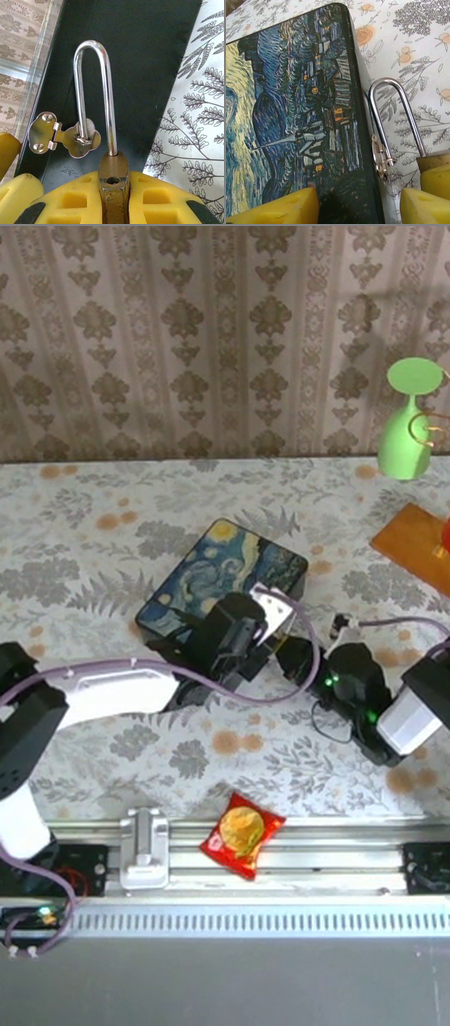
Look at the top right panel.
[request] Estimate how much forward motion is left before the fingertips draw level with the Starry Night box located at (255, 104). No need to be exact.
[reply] 6 centimetres forward.
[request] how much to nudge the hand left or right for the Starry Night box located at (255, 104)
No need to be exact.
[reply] 7 centimetres to the left or so.
